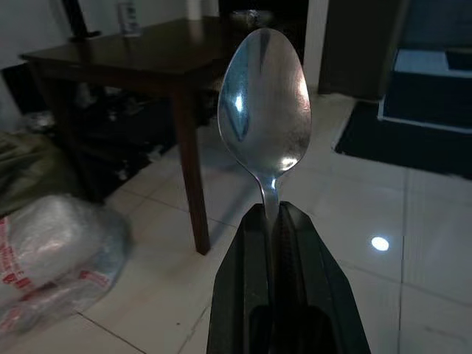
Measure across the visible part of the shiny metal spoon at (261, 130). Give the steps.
True size ~ 3.8 cm
Opposite edges: (221, 137), (311, 122)
Size in the image = sqrt((311 - 221)**2 + (137 - 122)**2) = 91 px
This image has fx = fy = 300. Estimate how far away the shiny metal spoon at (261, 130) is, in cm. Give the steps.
Depth = focal length * true size / size in the image = 300 * 3.8 / 91 = 12.5 cm
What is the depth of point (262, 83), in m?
0.12
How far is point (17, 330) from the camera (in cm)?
90.2
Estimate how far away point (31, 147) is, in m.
1.07
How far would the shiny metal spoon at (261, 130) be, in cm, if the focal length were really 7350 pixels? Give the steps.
Depth = focal length * true size / size in the image = 7350 * 3.8 / 91 = 306.9 cm
